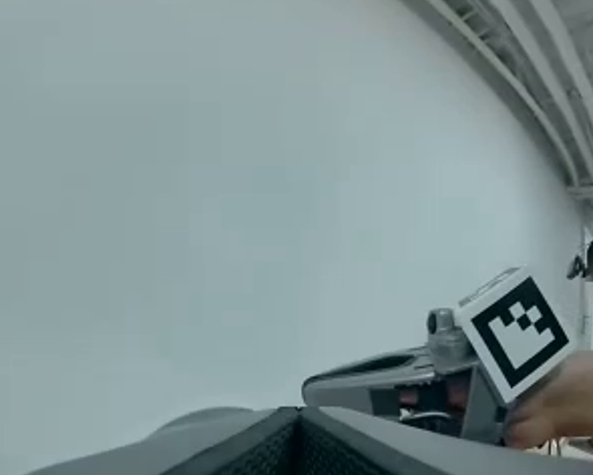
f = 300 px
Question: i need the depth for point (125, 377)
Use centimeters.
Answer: 50.6 centimeters.

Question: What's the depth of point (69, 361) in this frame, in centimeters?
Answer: 45.9 centimeters.

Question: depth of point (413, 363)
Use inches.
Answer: 8.4 inches.

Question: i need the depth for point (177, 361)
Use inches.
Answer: 22.1 inches.

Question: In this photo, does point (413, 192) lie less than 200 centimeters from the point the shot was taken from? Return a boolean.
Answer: True

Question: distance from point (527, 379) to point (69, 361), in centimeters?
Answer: 66.3 centimeters.

